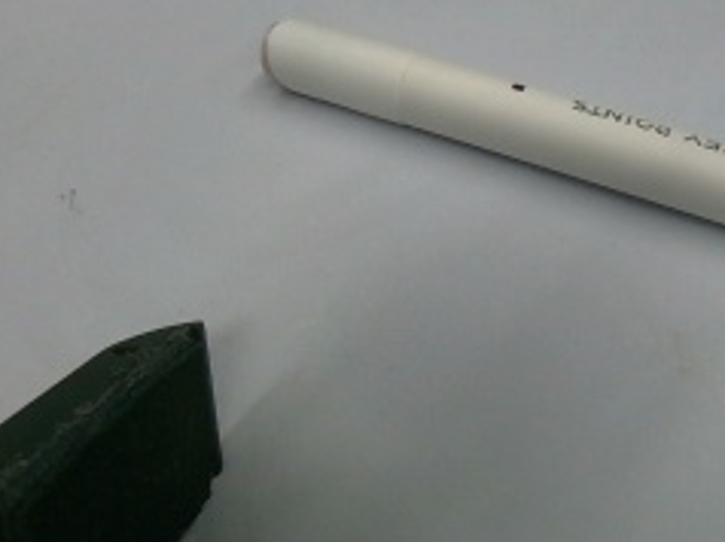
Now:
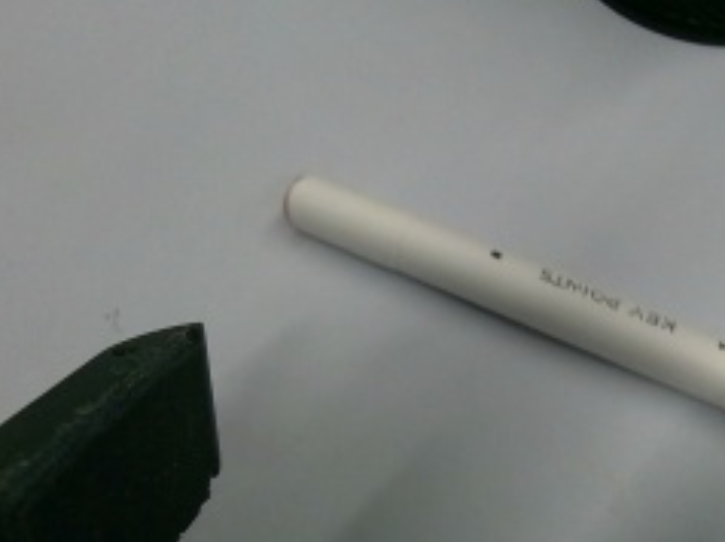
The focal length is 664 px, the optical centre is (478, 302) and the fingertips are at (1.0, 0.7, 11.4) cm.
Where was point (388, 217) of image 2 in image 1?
[386, 58]
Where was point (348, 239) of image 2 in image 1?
[343, 92]
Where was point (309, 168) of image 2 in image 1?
[285, 13]
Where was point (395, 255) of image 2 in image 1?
[399, 105]
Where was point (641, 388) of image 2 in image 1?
[703, 232]
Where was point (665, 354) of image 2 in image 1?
out of view
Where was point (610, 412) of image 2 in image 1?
[668, 265]
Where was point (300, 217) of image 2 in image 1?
[284, 73]
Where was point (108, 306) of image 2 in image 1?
[65, 186]
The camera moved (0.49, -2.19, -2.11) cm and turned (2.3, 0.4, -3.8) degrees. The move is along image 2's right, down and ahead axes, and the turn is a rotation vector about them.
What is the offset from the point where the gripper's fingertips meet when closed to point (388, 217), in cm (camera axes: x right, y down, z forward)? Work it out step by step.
Match in image 1: (386, 58)
Lens distortion: small
With the camera's turn undone = (386, 58) rotated by (-2.3, -0.4, 3.8) degrees = (398, 82)
Shift in y = 82 − 217 = -135 px
Pixels from centre = 82 − 302 = -220 px
Depth = (focal length × move down − pixels from centre × move ahead) ÷ shift = (664 × (-2.19) − (-220) × (-2.11)) ÷ (-135) = (-1454.16 − 464.2) ÷ (-135) = -1918.36 ÷ (-135) = 14.2 cm
Right of the camera = (x − centre x) × depth ÷ focal length = (388 − 478) × 14.2 ÷ 664 = -1.9 cm
Down from the camera = (y − centre y) × depth ÷ focal length = (217 − 302) × 14.2 ÷ 664 = -1.8 cm
From the fingertips = (right, down, depth) − fingertips = (-1.9, -1.8, 14.2) − (1.0, 0.7, 11.4) = (-2.9, -2.5, 2.8) cm
Between the fingers? no
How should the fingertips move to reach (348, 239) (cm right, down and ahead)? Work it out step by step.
Match in image 1: (343, 92)
Lens distortion: small
With the camera's turn undone = (343, 92) rotated by (-2.3, -0.4, 3.8) degrees = (353, 112)
Shift in y = 112 − 239 = -127 px
Pixels from centre = 112 − 302 = -190 px
Depth = (focal length × move down − pixels from centre × move ahead) ÷ shift = (664 × (-2.19) − (-190) × (-2.11)) ÷ (-127) = (-1454.16 − 400.9) ÷ (-127) = -1855.06 ÷ (-127) = 14.6 cm
Right of the camera = (x − centre x) × depth ÷ focal length = (348 − 478) × 14.6 ÷ 664 = -2.9 cm
Down from the camera = (y − centre y) × depth ÷ focal length = (239 − 302) × 14.6 ÷ 664 = -1.4 cm
From the fingertips = (right, down, depth) − fingertips = (-2.9, -1.4, 14.6) − (1.0, 0.7, 11.4) = (-3.9, -2.1, 3.2) cm
Between the fingers? no
